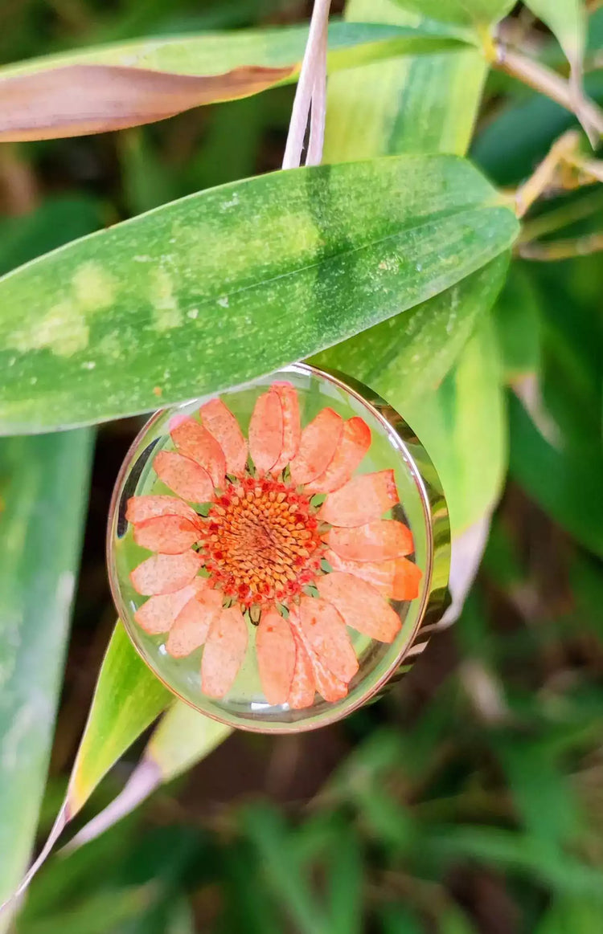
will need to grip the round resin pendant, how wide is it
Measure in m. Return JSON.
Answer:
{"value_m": 0.030}
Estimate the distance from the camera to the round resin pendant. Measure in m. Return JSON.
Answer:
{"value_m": 0.085}
